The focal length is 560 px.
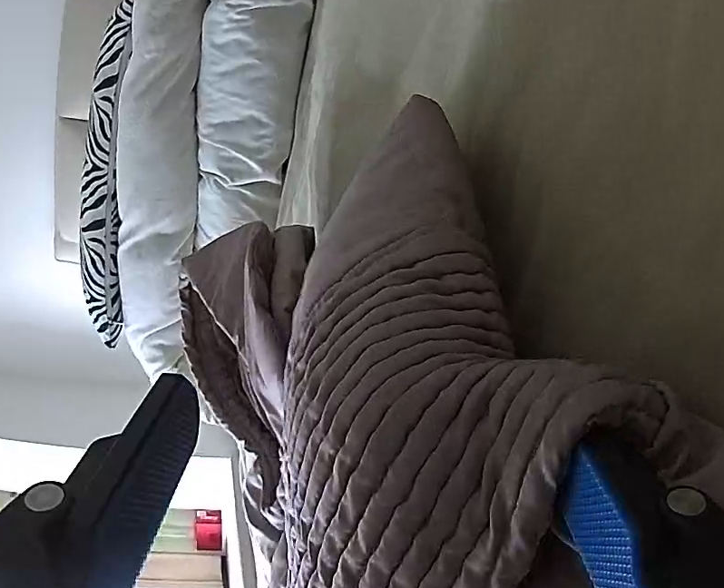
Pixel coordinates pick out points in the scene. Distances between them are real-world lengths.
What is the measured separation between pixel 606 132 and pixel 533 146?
0.126ft

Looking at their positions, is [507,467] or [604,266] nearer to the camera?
[507,467]

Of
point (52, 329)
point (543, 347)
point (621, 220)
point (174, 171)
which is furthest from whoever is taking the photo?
point (52, 329)

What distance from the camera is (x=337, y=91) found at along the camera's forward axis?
463mm

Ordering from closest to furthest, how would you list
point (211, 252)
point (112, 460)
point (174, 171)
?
point (112, 460)
point (211, 252)
point (174, 171)

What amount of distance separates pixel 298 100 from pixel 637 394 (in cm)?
63.8

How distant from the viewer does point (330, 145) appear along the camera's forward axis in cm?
48.0

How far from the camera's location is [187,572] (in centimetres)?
211.6

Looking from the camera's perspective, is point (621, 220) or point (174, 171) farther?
point (174, 171)

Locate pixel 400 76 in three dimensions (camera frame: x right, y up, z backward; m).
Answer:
(0.023, 0.126, -0.310)

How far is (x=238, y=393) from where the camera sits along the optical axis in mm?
497

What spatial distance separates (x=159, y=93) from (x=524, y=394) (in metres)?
0.675

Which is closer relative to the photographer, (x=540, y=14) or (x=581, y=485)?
(x=581, y=485)

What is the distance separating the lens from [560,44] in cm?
16.0

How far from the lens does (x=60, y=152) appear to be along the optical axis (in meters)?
1.477

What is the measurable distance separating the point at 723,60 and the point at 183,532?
8.278 feet

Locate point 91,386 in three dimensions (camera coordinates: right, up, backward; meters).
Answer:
(-1.071, -0.385, -2.034)

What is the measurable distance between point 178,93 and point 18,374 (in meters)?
1.847

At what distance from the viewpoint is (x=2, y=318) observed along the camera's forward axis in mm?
1827

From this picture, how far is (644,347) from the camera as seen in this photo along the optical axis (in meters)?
0.127

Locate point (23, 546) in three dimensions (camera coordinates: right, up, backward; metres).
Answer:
(-0.046, -0.036, -0.061)

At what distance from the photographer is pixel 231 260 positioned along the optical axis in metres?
0.431

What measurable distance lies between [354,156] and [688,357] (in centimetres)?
32.3
